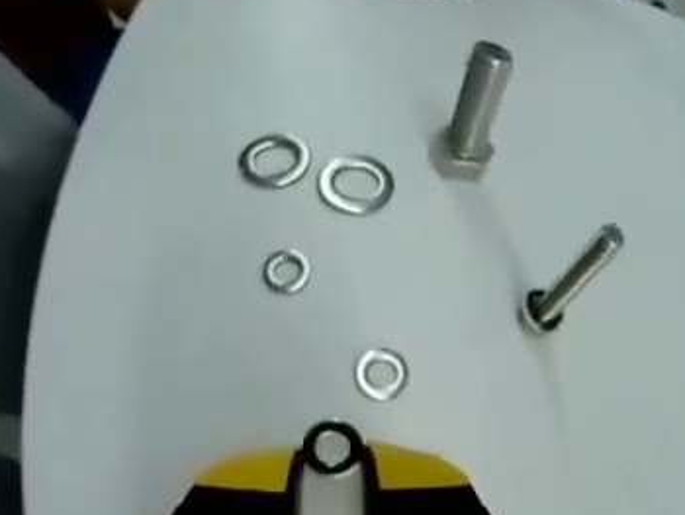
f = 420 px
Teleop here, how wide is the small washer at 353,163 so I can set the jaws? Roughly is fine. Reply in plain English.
I'd estimate 35 millimetres.
